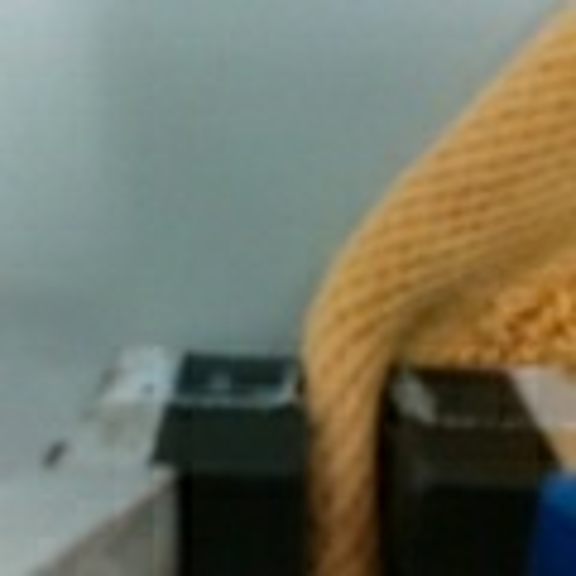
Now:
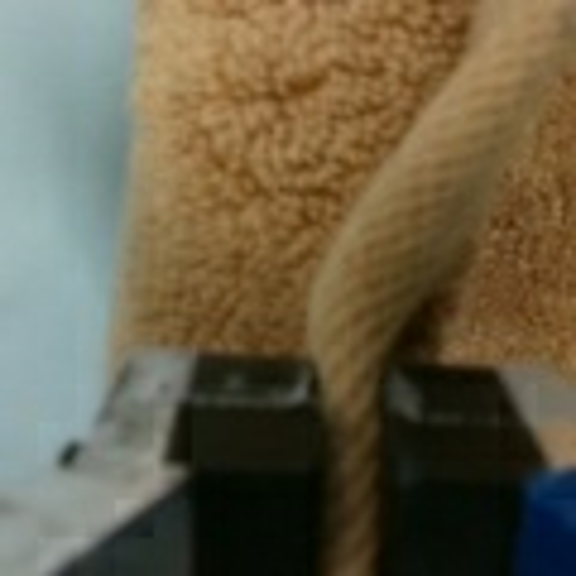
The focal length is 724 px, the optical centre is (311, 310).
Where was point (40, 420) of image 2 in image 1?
out of view
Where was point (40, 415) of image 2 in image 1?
out of view
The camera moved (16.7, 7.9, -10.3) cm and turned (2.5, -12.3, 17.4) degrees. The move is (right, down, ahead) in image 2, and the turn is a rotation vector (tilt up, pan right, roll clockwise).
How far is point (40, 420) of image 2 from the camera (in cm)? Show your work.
Same point in image 1: out of view, so can't triangulate
Depth ≈ 19.7 cm
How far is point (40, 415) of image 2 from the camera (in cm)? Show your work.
Same point in image 1: out of view, so can't triangulate
Depth ≈ 19.7 cm
